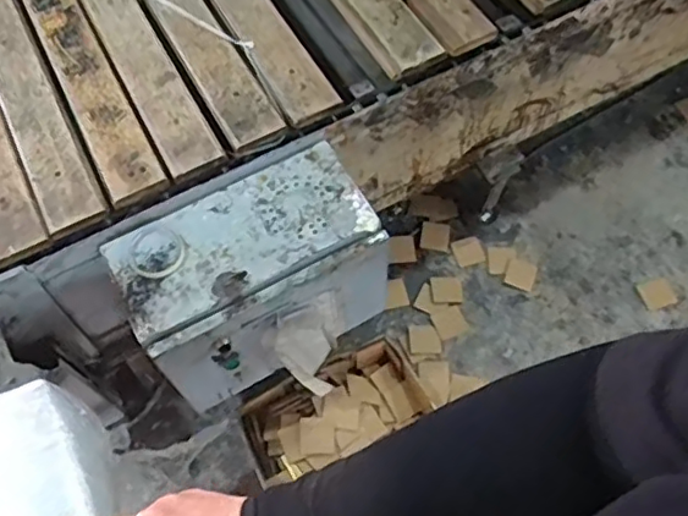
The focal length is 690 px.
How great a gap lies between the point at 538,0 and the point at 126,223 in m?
0.811

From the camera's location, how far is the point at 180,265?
1.047 m

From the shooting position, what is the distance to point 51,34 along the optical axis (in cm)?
121.1

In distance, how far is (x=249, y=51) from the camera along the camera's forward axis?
118.4 cm

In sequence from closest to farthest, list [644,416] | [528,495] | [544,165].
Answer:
[644,416], [528,495], [544,165]

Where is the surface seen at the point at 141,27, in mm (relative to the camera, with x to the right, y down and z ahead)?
(-362, -411, 1217)

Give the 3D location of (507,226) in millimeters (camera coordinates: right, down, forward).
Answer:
(394, -75, 1678)

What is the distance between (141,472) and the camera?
1.107 m

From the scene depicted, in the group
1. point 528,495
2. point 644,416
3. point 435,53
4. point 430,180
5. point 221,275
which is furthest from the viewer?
point 430,180

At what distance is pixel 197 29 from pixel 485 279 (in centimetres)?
85.5

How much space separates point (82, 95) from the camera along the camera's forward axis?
1139 millimetres

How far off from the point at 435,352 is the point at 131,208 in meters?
0.772

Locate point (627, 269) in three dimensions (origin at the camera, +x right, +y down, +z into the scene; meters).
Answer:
(0.658, 0.027, 1.631)

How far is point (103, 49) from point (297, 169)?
42.4 cm

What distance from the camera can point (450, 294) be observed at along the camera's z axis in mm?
1610

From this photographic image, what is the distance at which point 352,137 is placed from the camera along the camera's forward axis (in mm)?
1192

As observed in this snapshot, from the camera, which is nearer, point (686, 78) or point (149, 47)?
point (149, 47)

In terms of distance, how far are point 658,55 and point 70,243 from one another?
4.169 feet

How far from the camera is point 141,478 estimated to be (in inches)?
42.90

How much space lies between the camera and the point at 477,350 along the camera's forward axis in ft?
5.087

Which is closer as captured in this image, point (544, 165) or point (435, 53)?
point (435, 53)

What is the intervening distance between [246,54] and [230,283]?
424 millimetres

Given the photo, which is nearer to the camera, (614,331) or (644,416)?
(644,416)
